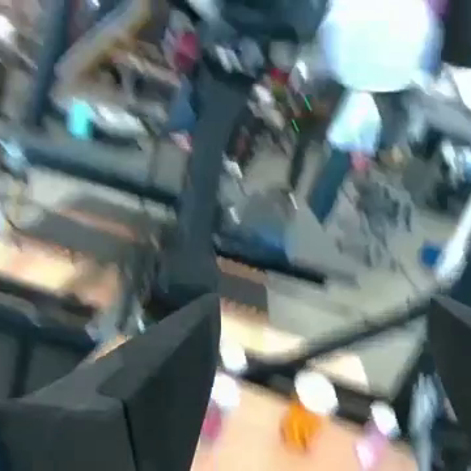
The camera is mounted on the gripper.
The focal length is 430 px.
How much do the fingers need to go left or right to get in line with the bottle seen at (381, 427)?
Right 92 mm
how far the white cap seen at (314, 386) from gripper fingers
Roughly 382 mm
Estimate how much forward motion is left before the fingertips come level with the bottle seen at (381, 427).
Roughly 271 mm
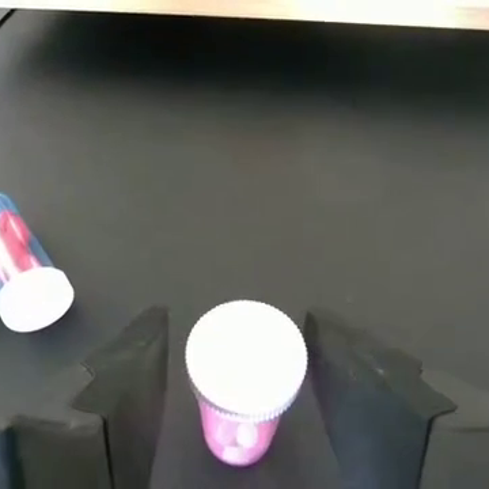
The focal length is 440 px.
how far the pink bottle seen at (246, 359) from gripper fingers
Roughly 16 mm
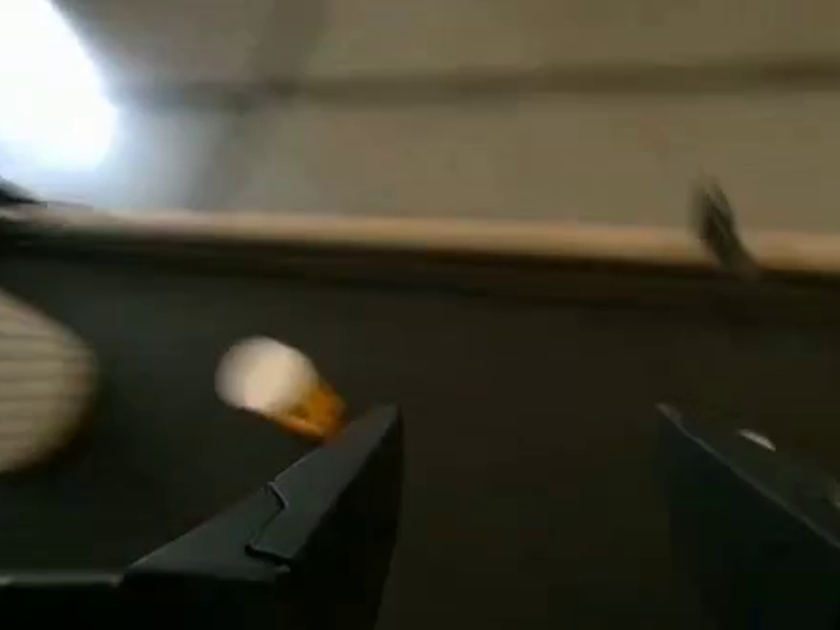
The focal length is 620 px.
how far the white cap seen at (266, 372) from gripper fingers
Roughly 296 mm
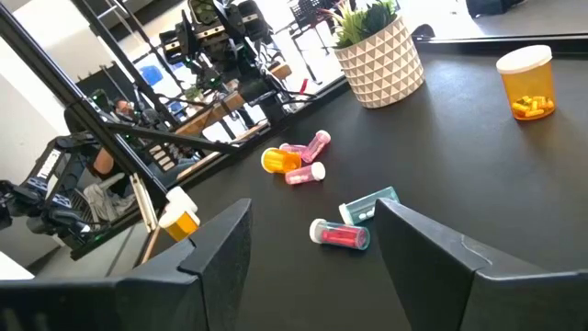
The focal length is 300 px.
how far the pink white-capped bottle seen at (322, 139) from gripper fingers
Roughly 439 mm
